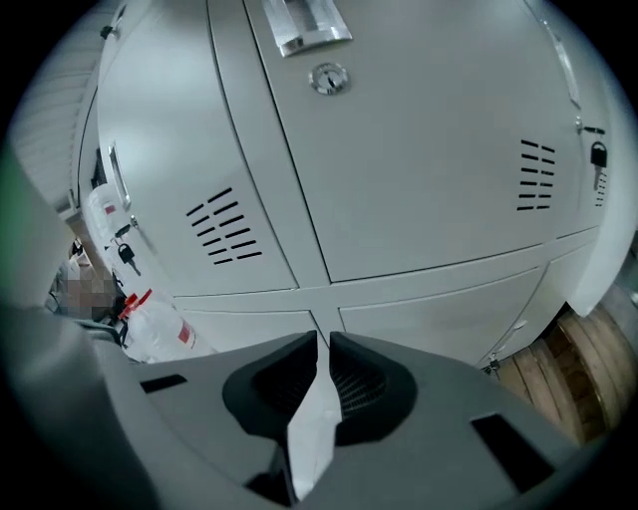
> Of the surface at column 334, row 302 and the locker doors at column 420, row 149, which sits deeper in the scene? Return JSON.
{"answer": "surface at column 334, row 302"}
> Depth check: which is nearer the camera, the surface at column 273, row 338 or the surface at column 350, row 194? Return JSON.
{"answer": "surface at column 350, row 194"}
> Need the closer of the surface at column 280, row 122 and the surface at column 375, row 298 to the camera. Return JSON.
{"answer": "surface at column 280, row 122"}
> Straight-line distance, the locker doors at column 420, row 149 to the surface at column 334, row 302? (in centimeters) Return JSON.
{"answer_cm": 14.3}
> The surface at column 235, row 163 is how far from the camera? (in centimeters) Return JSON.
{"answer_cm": 9.0}
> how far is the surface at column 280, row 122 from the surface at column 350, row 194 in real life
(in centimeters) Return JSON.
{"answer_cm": 6.5}
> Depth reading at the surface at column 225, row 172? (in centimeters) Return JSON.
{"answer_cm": 9.3}
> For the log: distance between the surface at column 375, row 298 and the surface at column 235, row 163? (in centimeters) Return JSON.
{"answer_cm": 16.2}
